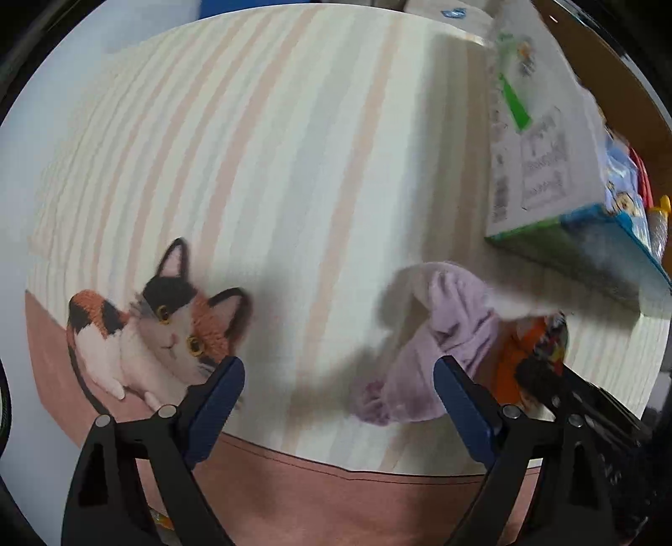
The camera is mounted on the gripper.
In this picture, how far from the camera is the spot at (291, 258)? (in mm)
roughly 179 mm
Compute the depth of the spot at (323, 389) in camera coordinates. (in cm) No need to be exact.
roughly 18 cm
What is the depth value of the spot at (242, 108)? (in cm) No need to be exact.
roughly 17 cm
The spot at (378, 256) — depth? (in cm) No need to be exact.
roughly 18 cm
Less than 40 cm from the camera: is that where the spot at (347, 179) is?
yes
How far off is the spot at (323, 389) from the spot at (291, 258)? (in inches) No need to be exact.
roughly 4 in
